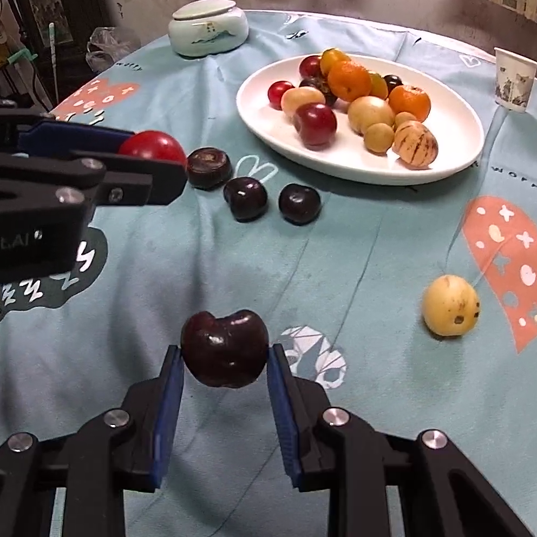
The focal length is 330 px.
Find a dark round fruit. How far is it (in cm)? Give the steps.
Pixel: (245, 194)
Opposite edges: (236, 178), (257, 217)
Size in the image = √((257 − 236)² + (217 − 178)²) = 44 px
Actual size ≈ 3.4 cm
Depth = focal length × actual size / size in the image = 330 × 3.4 / 44 = 25.5 cm
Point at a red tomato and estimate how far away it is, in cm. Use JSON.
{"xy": [155, 145], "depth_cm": 12.8}
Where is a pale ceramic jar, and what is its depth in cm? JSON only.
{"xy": [211, 25], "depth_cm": 41.4}
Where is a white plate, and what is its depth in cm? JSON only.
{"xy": [458, 130], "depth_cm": 25.8}
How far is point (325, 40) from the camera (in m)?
0.443
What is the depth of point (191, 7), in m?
0.424
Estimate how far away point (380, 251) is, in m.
0.216
